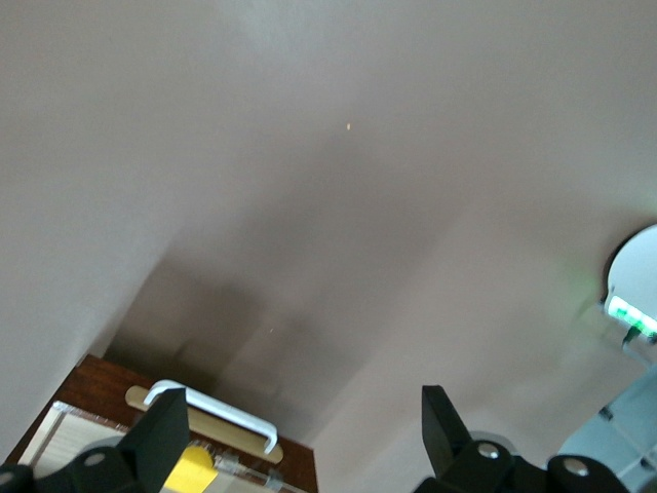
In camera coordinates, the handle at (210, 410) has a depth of 460 mm.
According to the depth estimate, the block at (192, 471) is 468 mm from the camera.
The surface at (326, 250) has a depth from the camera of 552 mm.
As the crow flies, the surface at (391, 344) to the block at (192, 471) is 327 mm.
